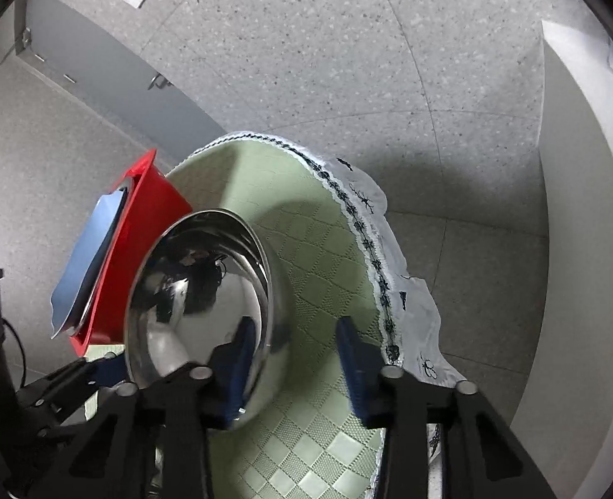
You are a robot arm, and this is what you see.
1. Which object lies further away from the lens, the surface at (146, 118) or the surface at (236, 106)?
surface at (146, 118)
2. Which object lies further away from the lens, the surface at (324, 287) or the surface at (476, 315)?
surface at (476, 315)
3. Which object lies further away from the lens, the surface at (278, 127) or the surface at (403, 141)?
surface at (278, 127)
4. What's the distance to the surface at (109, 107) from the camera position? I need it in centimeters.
105.7
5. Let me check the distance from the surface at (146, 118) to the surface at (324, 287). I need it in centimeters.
155.3
